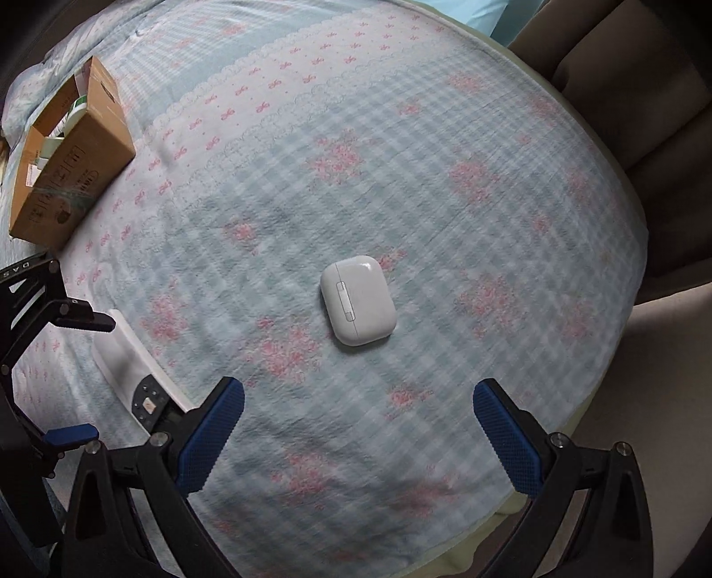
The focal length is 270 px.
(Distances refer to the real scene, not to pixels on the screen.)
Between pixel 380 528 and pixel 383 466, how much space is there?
6.3 cm

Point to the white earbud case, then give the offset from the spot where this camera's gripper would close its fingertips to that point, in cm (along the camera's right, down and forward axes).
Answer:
(358,307), offset (0.0, -3.3, 4.6)

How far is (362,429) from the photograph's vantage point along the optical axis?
0.567 ft

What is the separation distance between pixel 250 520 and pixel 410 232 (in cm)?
26.3

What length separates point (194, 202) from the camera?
18.8 centimetres

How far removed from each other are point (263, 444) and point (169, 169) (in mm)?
255

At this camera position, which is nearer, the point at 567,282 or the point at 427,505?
the point at 427,505

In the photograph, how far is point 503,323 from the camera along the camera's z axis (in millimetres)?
190

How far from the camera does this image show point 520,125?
220 mm

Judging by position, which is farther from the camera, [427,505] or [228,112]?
[228,112]

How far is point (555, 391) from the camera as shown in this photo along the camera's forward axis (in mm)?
185

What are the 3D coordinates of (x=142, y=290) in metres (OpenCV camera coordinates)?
(-0.179, -0.010, 0.176)

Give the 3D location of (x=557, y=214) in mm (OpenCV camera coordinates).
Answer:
(200, -87, 208)

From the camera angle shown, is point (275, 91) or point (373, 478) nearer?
point (373, 478)

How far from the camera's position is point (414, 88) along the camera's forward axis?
8.51 inches

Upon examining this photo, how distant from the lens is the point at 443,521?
6.49 inches

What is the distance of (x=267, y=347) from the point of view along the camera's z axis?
0.582ft

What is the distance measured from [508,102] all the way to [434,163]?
16.9 cm

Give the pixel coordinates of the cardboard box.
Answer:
[73, 155]
